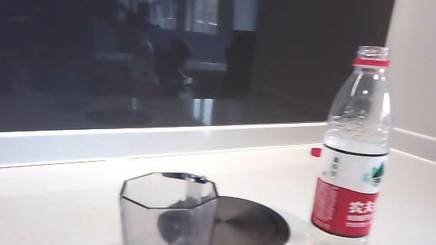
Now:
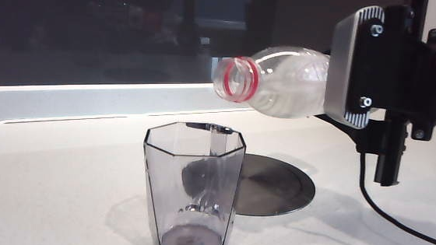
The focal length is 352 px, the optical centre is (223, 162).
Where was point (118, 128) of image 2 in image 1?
[98, 172]
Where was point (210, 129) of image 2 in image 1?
[186, 178]
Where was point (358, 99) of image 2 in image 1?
moved
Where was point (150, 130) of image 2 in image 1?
[127, 181]
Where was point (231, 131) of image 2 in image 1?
[206, 180]
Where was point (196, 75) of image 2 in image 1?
[178, 117]
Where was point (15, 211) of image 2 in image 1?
out of view
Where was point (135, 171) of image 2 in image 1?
[113, 217]
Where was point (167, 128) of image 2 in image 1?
[143, 179]
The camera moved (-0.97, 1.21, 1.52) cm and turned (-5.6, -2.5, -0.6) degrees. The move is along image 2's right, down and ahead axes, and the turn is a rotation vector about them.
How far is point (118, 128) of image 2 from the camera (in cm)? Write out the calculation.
In image 1: (98, 172)
Lens distortion: small
Without the rotation = (98, 172) rotated by (5.6, 2.5, 0.6) degrees = (115, 136)
Disparity in y = 136 - 128 = 8 px, too small to triangulate
Estimated depth ≈ 58.9 cm
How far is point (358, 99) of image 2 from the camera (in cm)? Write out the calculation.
In image 1: it moved, so can't triangulate
Estimated depth ≈ 24.4 cm
